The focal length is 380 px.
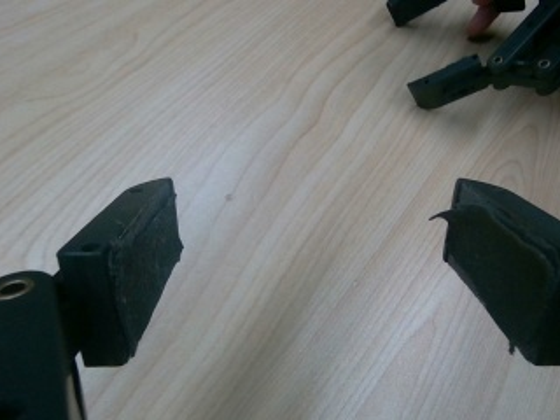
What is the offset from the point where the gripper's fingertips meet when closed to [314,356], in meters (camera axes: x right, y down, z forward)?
(0.003, 0.061, 0.051)

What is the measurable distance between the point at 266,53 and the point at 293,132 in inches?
2.60

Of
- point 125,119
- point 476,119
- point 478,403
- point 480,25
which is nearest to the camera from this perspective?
point 478,403

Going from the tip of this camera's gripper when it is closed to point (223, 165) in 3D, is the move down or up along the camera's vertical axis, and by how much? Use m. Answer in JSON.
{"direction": "up", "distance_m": 0.026}

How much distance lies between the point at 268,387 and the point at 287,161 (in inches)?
4.44

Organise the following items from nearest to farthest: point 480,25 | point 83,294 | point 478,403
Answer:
point 83,294 → point 478,403 → point 480,25

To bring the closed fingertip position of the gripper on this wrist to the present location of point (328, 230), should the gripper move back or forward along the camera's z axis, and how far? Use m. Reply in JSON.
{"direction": "forward", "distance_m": 0.080}

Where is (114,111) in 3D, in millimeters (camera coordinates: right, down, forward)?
(-91, -54, 210)

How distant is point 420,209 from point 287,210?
0.239 ft

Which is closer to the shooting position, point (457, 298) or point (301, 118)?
point (457, 298)

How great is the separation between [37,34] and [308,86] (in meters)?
0.167

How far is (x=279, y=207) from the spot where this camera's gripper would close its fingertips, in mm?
84

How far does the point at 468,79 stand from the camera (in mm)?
213

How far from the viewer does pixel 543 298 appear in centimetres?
7.1

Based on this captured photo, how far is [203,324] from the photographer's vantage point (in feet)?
0.536

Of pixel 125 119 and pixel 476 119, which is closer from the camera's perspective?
pixel 125 119

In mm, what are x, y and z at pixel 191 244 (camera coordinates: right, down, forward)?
(-41, 16, 179)

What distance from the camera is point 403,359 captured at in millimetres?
166

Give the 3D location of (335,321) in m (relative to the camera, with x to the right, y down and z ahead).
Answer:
(0.025, 0.050, 0.170)

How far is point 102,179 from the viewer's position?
0.624ft

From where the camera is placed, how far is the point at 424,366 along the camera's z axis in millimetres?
165

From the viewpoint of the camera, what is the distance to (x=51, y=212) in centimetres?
17.9

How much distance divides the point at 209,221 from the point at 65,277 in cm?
11.4

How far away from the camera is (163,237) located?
0.316 ft

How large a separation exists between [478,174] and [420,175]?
0.037 metres

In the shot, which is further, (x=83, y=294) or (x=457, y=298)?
(x=457, y=298)

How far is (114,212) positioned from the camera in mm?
86
